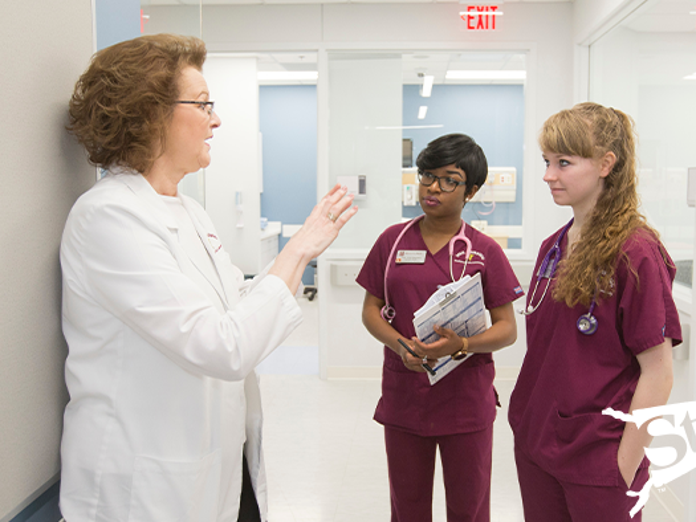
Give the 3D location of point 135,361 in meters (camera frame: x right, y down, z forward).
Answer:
(-0.36, 0.17, 1.03)

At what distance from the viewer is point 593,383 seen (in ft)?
4.37

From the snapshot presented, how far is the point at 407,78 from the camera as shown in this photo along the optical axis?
456 centimetres

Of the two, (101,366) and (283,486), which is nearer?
(101,366)

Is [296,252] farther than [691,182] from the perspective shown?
No

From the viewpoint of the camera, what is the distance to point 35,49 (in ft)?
3.34

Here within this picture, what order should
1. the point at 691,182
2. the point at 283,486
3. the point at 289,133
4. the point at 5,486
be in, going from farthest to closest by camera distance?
the point at 289,133
the point at 283,486
the point at 691,182
the point at 5,486

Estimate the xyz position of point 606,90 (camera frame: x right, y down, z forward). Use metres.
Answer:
(1.68, -1.11, 3.78)

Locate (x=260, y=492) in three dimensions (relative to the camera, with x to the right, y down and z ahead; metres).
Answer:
(-0.21, 0.55, 1.41)

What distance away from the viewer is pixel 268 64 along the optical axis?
7325 millimetres

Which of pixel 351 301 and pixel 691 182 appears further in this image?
pixel 351 301

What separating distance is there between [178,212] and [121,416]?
419mm

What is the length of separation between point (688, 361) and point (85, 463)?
2396 millimetres

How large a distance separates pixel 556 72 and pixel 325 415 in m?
3.02

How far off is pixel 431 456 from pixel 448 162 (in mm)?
933

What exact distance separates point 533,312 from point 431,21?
3460 millimetres

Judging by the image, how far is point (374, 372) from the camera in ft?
15.4

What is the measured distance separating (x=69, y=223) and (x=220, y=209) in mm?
6193

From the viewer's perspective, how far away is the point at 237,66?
6.76 metres

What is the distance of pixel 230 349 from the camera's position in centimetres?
98

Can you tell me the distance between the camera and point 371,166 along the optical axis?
4633 millimetres

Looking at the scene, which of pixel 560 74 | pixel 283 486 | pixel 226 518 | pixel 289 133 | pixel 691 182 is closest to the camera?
pixel 226 518

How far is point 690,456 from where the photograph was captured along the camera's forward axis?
2.40 meters
